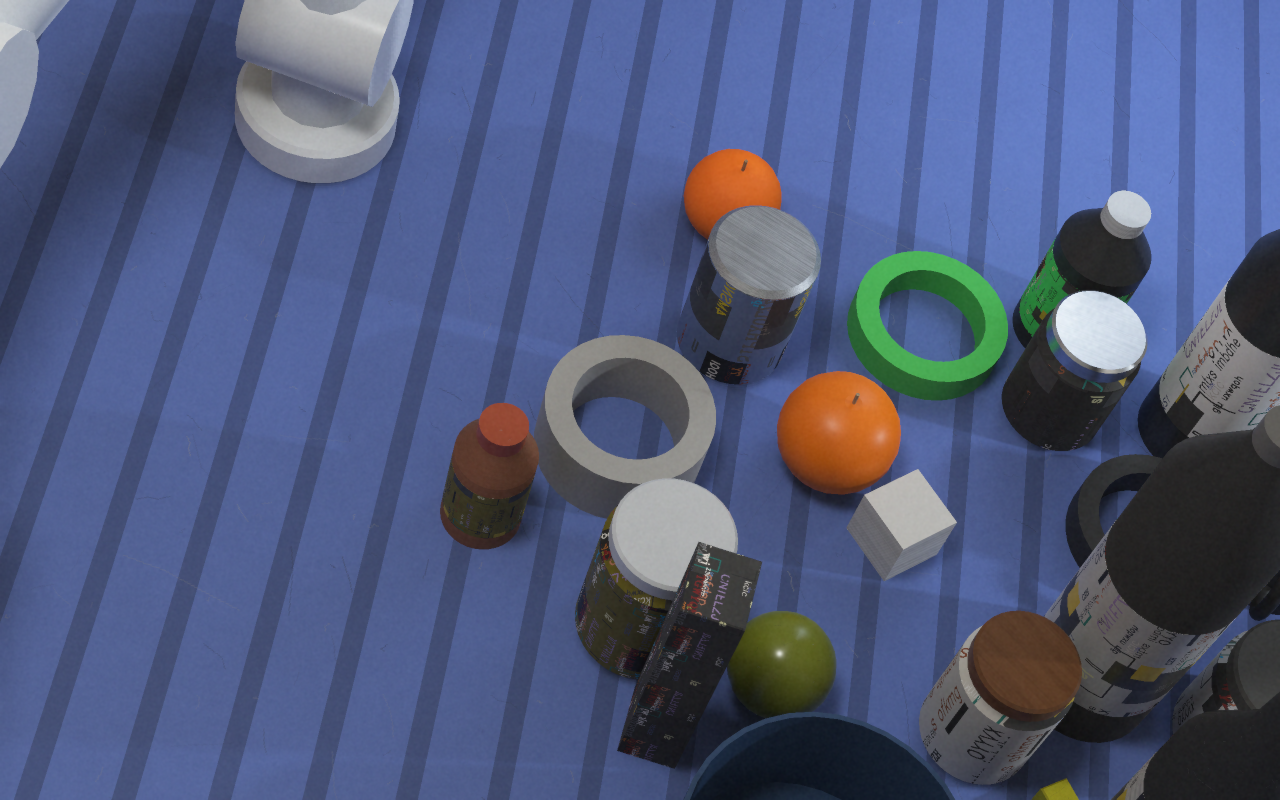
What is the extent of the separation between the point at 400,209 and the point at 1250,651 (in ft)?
2.06

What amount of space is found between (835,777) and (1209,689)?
240 mm

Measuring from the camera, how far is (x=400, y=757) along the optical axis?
4.327ft

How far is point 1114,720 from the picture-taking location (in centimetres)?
138.3

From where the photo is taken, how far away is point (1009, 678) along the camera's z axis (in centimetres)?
130.0

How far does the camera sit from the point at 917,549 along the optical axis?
1427mm

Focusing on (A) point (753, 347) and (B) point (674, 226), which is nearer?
(A) point (753, 347)

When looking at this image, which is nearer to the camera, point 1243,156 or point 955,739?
point 955,739

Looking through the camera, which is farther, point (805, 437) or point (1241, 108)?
point (1241, 108)

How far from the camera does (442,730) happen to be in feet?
4.37

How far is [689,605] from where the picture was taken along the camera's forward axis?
119.2 cm

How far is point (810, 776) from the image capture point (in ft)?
4.40

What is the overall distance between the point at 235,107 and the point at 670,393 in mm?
364

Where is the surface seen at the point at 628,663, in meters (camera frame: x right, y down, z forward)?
(-0.007, 0.159, 1.352)

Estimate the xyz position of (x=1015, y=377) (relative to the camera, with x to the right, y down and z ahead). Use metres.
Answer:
(0.253, -0.015, 1.508)

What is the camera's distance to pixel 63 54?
1546 mm

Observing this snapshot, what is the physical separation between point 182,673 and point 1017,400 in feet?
1.90
